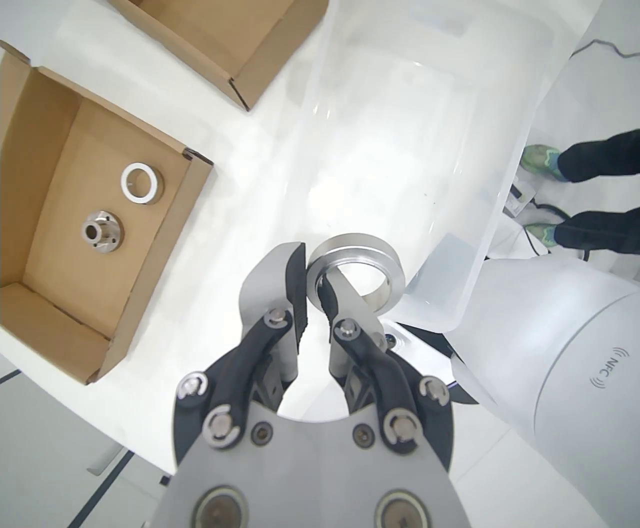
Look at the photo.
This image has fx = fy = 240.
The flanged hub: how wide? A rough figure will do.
My estimate is 48 millimeters.
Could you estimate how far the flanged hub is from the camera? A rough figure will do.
Looks like 295 millimeters.
